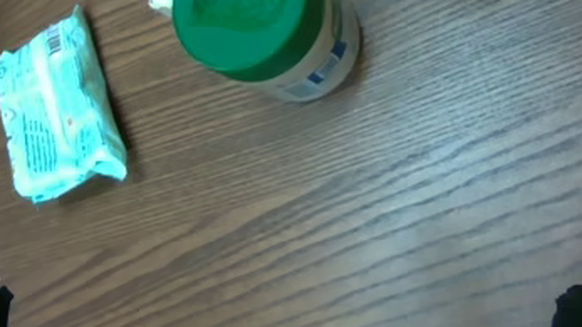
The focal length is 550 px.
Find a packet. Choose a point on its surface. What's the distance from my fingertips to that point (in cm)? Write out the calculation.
Where the fingertips would meet: pixel (293, 311), depth: about 9.5 cm
Packet: pixel (62, 138), depth: about 34.0 cm
Ahead = object depth - fingertip depth = 34.0 - 9.5 = 24.5 cm
Right of the fingertips: about -14.5 cm
Down from the fingertips: about -1.8 cm
Distance = sqrt(ahead^2 + right^2 + down^2) = sqrt(24.5^2 + (-14.5)^2 + (-1.8)^2) = 28.5 cm
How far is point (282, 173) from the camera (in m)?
0.30
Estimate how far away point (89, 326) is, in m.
0.34
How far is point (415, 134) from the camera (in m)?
0.28
